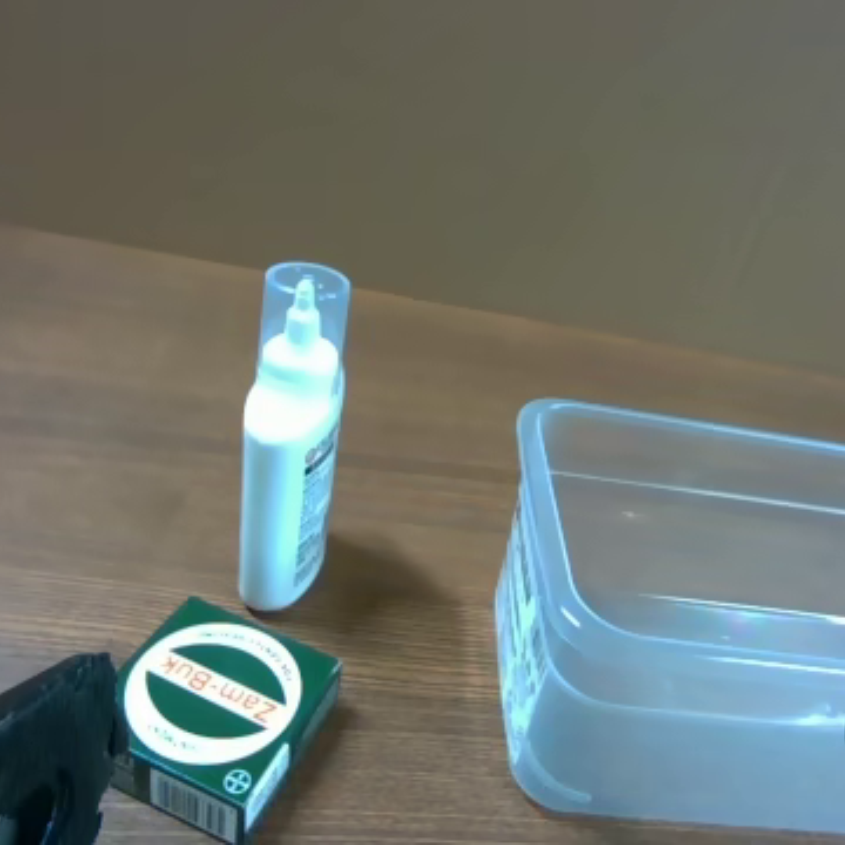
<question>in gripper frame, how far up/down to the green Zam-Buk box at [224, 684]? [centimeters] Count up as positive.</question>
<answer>-11.7</answer>
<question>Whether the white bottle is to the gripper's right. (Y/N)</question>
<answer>N</answer>
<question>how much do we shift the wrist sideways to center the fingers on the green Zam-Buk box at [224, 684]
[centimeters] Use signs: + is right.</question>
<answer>-8.8</answer>
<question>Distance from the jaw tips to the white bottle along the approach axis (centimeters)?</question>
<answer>17.1</answer>
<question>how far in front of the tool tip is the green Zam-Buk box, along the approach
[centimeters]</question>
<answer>11.8</answer>
